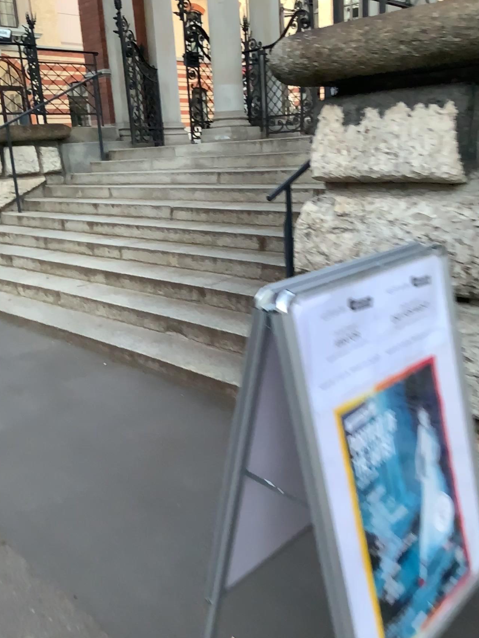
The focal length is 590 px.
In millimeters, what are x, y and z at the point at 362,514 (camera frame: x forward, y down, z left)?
(1288, 426, -268)

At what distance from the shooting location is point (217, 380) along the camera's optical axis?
11.2 ft

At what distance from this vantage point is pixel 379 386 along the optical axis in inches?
47.9

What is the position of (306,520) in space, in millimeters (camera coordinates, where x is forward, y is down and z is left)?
(1645, 559, -187)

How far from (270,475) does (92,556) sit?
1.12 meters

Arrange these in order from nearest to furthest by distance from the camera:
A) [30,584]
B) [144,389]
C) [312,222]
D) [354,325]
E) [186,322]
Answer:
[354,325]
[30,584]
[312,222]
[144,389]
[186,322]

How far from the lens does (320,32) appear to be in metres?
2.35

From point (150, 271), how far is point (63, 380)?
1.35 meters

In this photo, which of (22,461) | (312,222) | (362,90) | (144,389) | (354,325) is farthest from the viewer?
(144,389)

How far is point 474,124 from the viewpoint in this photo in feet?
6.75

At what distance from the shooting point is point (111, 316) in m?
4.50

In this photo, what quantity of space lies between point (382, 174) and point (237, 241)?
2417mm

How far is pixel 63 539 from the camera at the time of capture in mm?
2223

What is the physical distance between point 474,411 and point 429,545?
0.87m

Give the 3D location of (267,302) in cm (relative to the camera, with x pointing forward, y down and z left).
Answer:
(113, -3, -5)

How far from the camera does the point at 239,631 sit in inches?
69.9

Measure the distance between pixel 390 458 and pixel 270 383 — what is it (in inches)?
13.8

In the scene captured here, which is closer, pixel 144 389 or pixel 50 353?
pixel 144 389

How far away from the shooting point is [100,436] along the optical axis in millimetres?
2973

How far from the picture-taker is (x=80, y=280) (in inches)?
195

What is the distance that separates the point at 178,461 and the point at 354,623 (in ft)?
5.28

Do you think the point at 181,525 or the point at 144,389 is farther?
the point at 144,389
